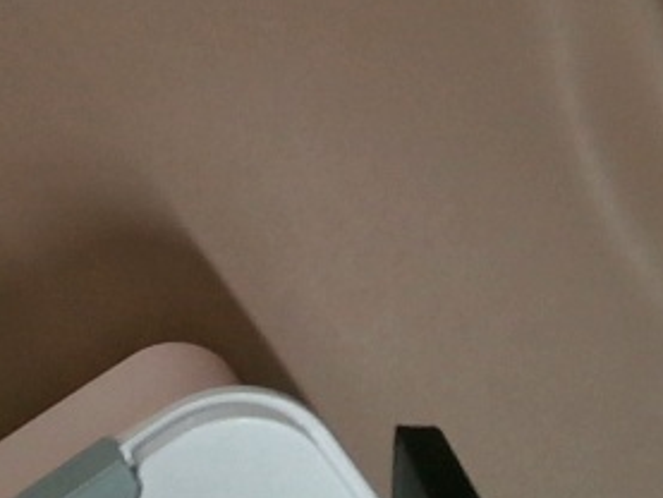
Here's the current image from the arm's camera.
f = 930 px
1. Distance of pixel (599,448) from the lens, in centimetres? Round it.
69 cm
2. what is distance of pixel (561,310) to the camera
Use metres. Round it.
0.65 m
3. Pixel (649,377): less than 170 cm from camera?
yep
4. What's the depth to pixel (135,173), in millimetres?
546 mm
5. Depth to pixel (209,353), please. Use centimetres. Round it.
56 cm
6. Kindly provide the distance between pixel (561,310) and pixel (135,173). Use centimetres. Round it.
30 cm
